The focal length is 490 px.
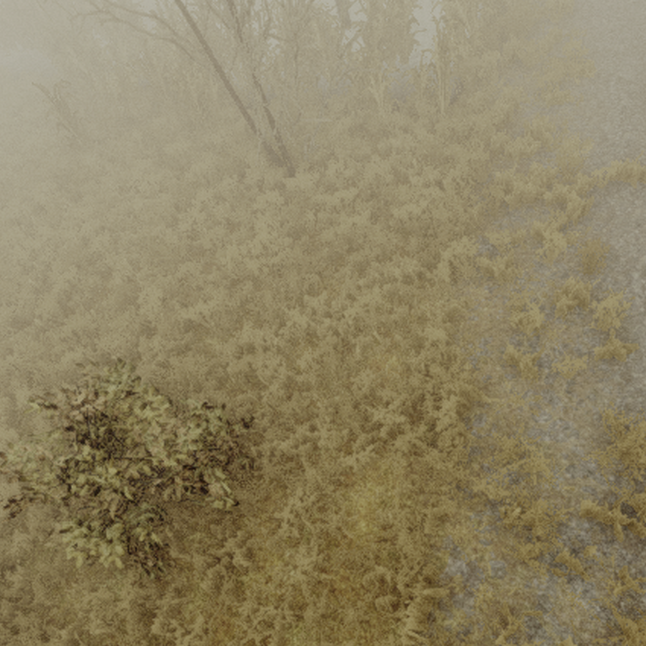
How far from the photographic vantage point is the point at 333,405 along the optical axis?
689 centimetres

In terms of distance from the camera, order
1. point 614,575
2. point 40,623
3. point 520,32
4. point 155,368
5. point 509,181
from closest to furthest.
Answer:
point 614,575 < point 40,623 < point 155,368 < point 509,181 < point 520,32

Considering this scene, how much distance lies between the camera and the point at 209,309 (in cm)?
866

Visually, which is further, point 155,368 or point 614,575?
point 155,368

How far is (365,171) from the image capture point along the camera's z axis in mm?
9651

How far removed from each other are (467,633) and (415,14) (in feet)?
51.5

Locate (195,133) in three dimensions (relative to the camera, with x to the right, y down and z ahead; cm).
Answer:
(-323, -470, 1292)

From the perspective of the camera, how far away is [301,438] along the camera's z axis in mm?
6571

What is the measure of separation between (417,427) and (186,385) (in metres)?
3.76

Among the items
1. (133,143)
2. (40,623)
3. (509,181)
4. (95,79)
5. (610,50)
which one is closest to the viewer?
(40,623)

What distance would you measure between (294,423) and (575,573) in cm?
385

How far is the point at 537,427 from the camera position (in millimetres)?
5883

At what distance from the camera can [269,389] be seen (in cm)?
705

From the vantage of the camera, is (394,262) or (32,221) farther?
(32,221)

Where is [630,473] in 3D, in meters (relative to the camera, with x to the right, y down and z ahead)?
(3.43, 1.70, 5.29)

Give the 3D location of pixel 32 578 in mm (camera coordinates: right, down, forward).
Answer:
(-4060, 3585, 6422)

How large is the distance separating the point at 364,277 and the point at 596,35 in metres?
7.76

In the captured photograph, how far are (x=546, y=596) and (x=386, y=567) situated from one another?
1704 millimetres

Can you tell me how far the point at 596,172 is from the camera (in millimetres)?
7932

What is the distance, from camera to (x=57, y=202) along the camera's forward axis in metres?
12.0

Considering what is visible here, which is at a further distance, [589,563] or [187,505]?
[187,505]

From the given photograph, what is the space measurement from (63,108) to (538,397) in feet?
43.3

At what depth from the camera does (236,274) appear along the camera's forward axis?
9348 millimetres
